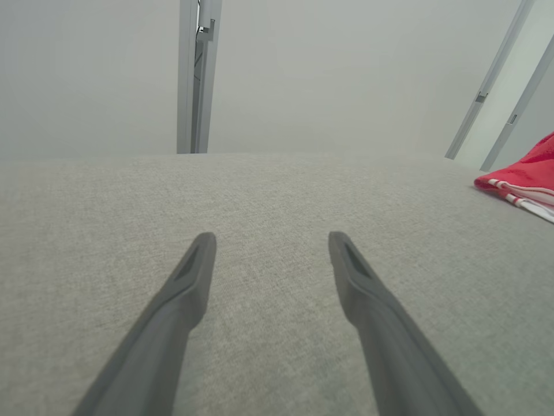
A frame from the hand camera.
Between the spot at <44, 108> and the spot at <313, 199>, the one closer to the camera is the spot at <313, 199>.
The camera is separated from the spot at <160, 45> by 484 mm.
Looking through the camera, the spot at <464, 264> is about 193 mm away.
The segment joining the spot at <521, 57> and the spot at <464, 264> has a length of 1268 mm.
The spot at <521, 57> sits 1003 mm from the camera.
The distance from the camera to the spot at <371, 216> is 225 mm.
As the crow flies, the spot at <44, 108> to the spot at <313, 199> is 485 mm.
